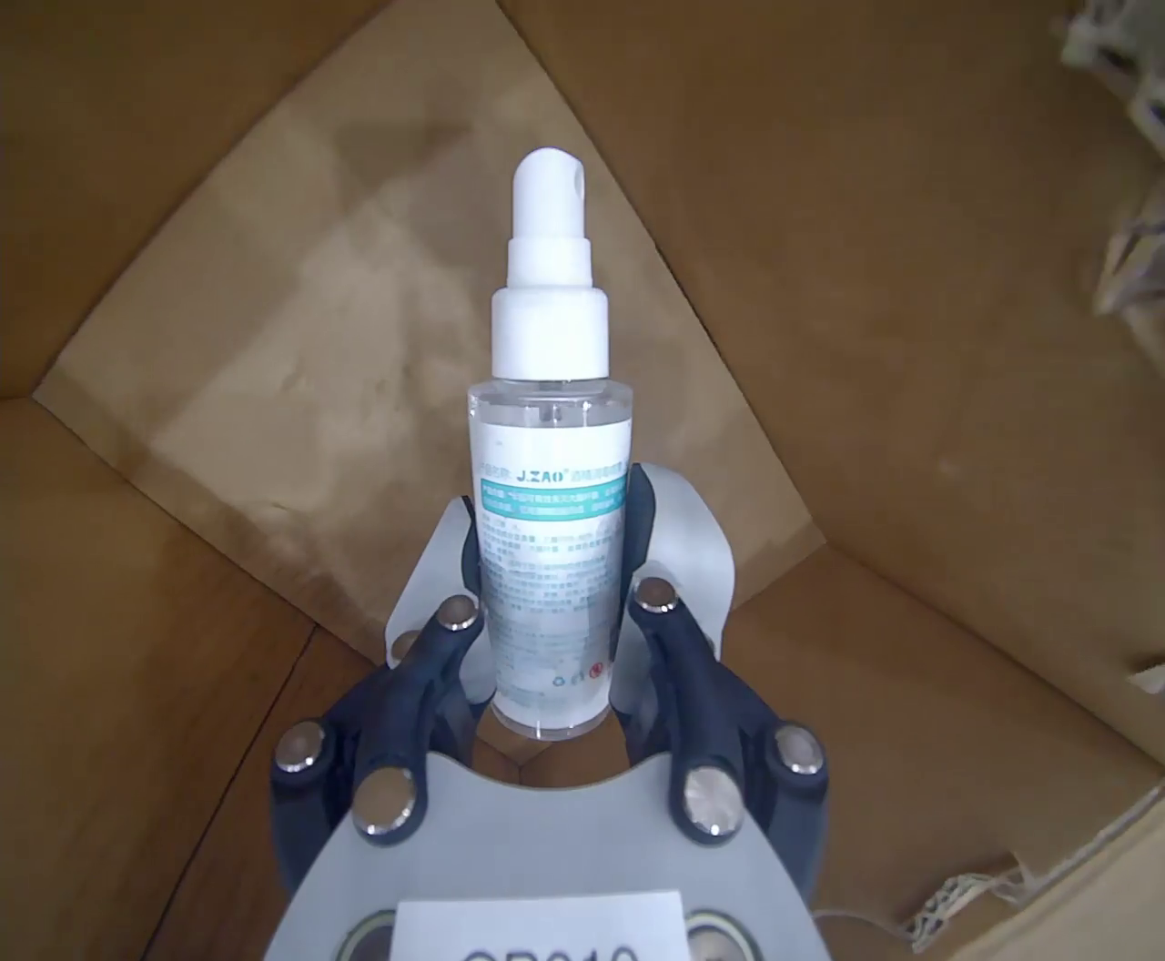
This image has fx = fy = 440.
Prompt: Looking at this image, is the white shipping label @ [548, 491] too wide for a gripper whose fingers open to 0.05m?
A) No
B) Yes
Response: A

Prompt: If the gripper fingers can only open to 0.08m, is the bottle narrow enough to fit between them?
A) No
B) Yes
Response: B

